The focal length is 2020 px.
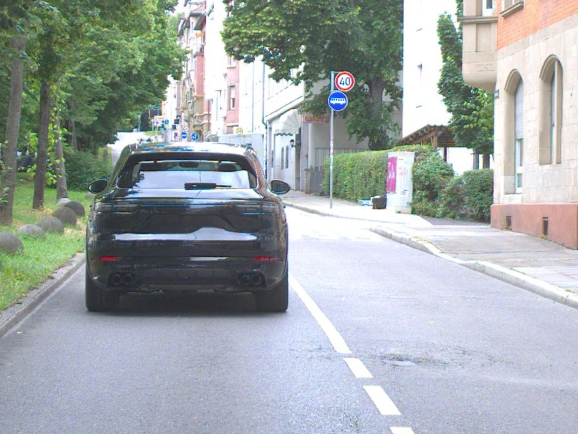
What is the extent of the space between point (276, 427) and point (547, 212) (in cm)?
2844

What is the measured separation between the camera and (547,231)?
39194mm

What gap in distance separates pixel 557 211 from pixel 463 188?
793 inches

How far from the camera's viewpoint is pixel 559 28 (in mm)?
38605

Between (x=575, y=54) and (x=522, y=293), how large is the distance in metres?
13.4

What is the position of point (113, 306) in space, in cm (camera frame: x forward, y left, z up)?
(1918, 167, -84)

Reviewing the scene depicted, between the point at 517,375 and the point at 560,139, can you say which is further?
the point at 560,139

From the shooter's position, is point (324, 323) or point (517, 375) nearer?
point (517, 375)

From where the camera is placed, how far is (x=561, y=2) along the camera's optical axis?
38.5 metres

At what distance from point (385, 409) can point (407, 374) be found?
2.02m

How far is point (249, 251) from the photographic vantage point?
18.5 meters

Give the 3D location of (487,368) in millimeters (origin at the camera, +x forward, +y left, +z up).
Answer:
(15062, -1478, -1115)

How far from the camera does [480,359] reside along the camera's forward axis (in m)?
15.8

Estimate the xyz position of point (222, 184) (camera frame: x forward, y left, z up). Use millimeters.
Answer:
(18616, 617, 297)

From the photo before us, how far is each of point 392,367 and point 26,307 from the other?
520 centimetres

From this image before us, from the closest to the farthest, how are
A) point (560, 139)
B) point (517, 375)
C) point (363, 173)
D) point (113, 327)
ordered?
point (517, 375) → point (113, 327) → point (560, 139) → point (363, 173)

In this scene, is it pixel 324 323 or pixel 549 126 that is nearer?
pixel 324 323

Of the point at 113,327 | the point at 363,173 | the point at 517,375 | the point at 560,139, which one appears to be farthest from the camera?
the point at 363,173

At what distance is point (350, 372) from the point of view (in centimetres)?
1460

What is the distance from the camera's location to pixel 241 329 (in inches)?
704

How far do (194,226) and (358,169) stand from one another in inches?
2241

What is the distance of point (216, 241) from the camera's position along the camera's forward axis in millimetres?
18464

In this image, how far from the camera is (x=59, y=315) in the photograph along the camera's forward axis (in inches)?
756
